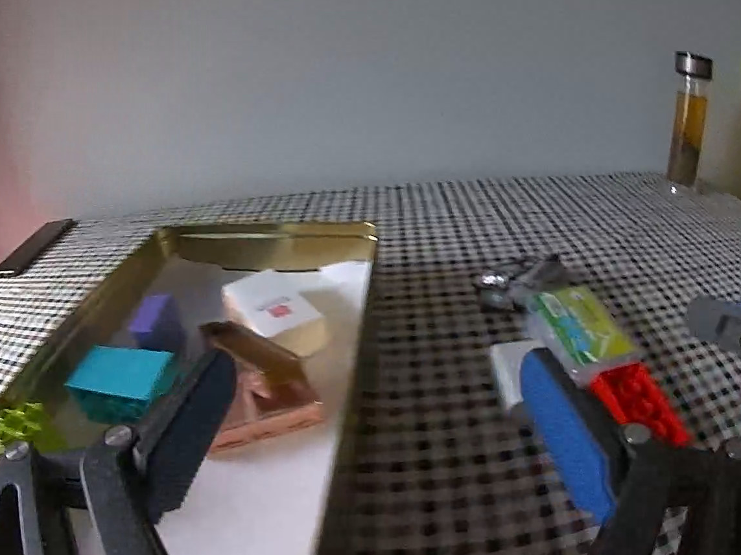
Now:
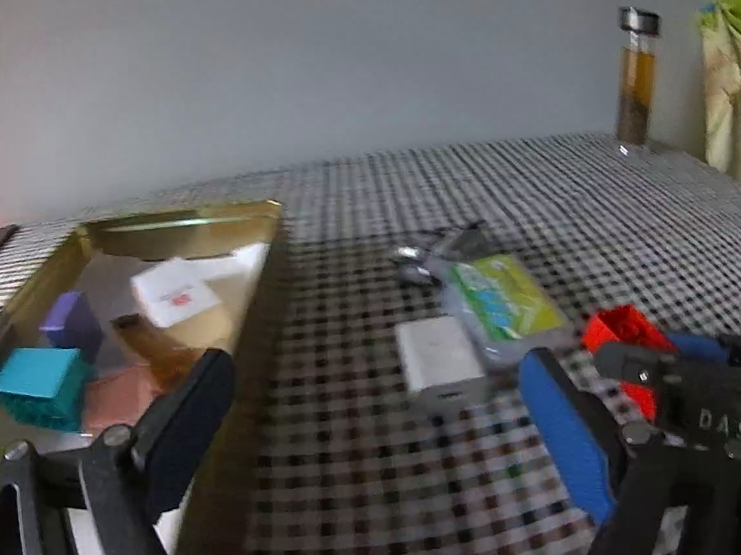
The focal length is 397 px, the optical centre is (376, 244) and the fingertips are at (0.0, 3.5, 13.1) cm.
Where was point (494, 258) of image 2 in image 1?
[572, 289]
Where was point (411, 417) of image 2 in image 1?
[504, 429]
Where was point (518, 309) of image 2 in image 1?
[595, 336]
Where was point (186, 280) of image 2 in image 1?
[282, 292]
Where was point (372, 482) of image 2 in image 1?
[469, 486]
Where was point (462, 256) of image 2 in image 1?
[542, 285]
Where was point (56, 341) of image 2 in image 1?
[143, 342]
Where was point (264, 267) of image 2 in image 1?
[367, 285]
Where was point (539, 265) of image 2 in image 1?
[605, 297]
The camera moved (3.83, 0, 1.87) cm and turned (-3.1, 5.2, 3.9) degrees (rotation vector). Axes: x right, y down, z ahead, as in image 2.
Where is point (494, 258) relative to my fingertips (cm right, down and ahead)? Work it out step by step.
In image 1: (572, 289)
Lens distortion: too large to triangulate
Estimated depth ~ 24.1 cm
Right of the camera ~ 7.4 cm
Down from the camera ~ 0.9 cm
Offset = (right, down, depth) - fingertips = (7.4, 0.9, 24.1) - (0.0, 3.5, 13.1) = (7.4, -2.6, 11.0) cm
Would closing now pinch that exact spot? no
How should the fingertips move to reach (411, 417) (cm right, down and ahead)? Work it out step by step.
In image 1: (504, 429)
Lens distortion: too large to triangulate
Estimated depth ~ 17.8 cm
Right of the camera ~ 1.7 cm
Down from the camera ~ 8.3 cm
Offset = (right, down, depth) - fingertips = (1.7, 8.3, 17.8) - (0.0, 3.5, 13.1) = (1.7, 4.8, 4.7) cm
Would closing now pinch that exact spot? no
